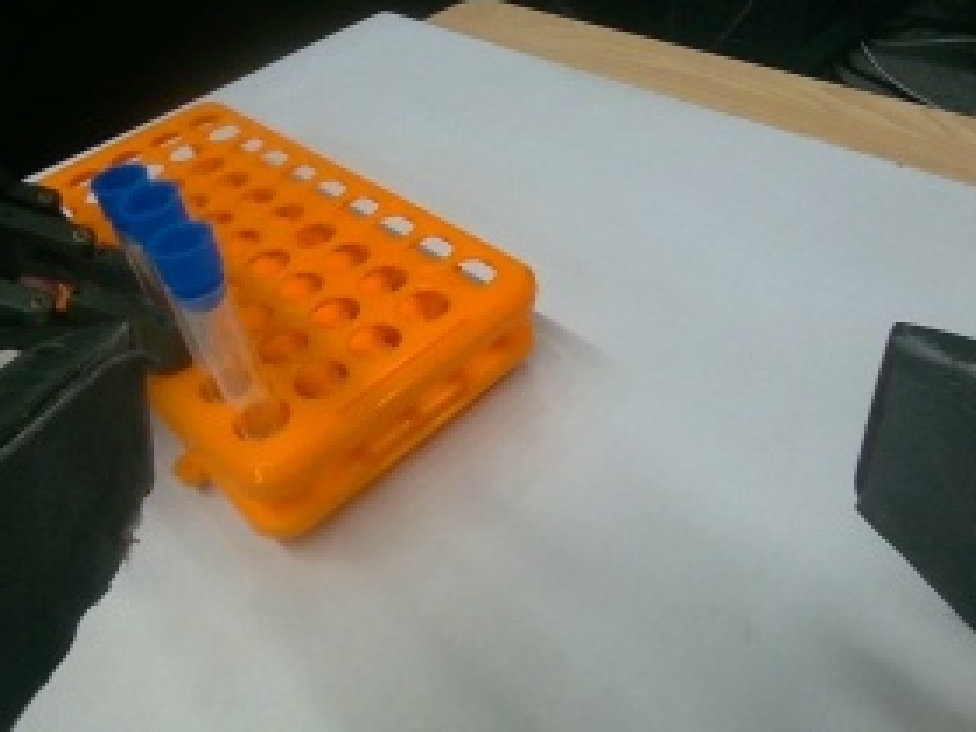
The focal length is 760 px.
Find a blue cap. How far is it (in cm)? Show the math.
Location: (183, 250)
Opposite edges: (171, 224), (210, 303)
Span in the image = sqrt((210 - 171)**2 + (303 - 224)**2) = 88 px
Actual span ~ 2.2 cm
Distance = focal length * actual span / span in the image = 760 * 2.2 / 88 = 19.0 cm
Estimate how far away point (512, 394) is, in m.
0.290
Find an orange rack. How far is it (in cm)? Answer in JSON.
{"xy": [383, 302], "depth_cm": 26.5}
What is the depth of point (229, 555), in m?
0.255
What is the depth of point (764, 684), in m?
0.200
